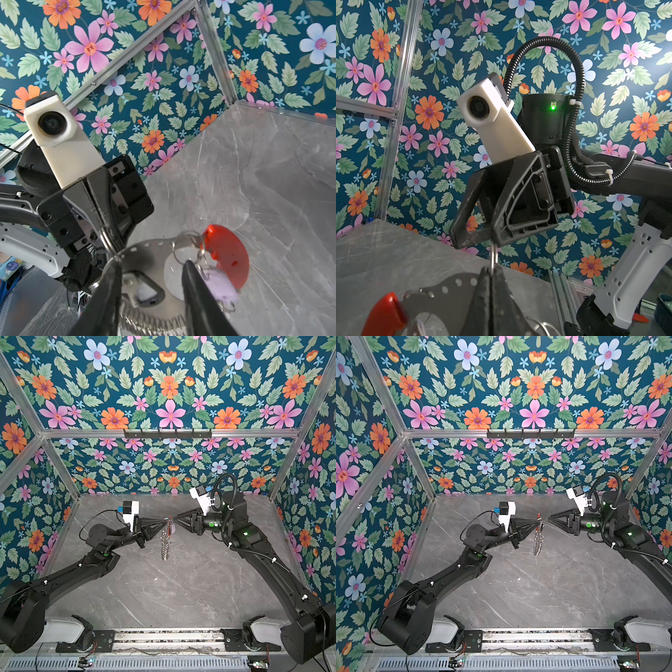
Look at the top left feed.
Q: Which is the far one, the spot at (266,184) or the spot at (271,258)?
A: the spot at (266,184)
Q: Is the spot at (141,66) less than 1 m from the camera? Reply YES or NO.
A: YES
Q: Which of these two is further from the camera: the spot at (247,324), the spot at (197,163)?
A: the spot at (197,163)
